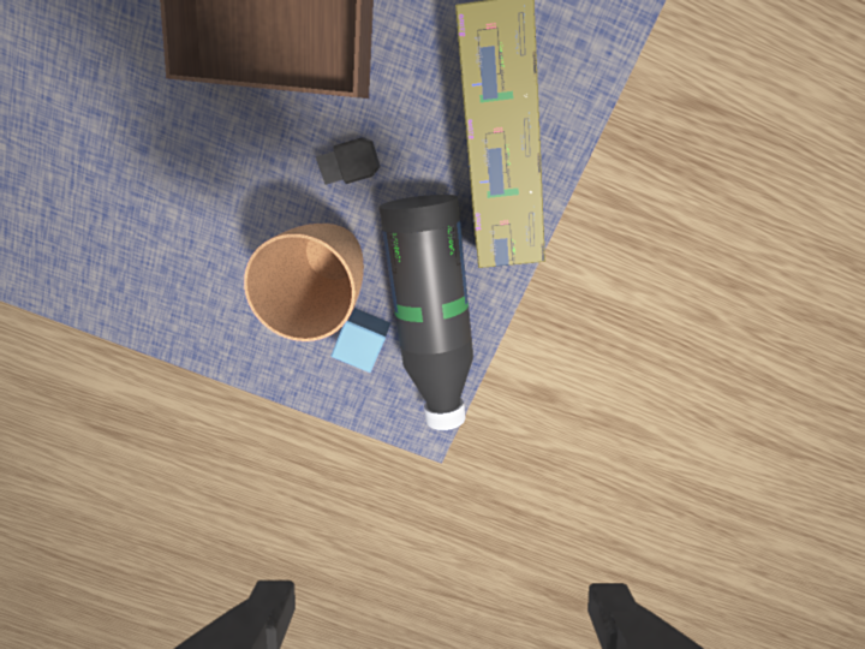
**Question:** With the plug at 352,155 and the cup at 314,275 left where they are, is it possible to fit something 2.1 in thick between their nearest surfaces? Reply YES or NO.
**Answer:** NO.

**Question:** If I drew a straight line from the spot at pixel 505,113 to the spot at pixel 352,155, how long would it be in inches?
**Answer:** 4.1

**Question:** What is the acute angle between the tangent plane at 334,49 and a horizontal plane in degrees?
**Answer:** 0

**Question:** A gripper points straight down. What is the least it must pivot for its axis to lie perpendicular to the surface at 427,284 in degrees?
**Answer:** 3

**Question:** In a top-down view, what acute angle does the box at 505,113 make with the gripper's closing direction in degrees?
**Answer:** 84

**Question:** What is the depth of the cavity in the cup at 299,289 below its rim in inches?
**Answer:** 3.4

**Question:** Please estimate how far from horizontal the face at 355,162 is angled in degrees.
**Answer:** 0

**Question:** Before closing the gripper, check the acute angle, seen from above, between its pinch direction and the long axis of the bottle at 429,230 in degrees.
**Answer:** 83

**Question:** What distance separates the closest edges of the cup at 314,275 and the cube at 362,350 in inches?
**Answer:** 0.6

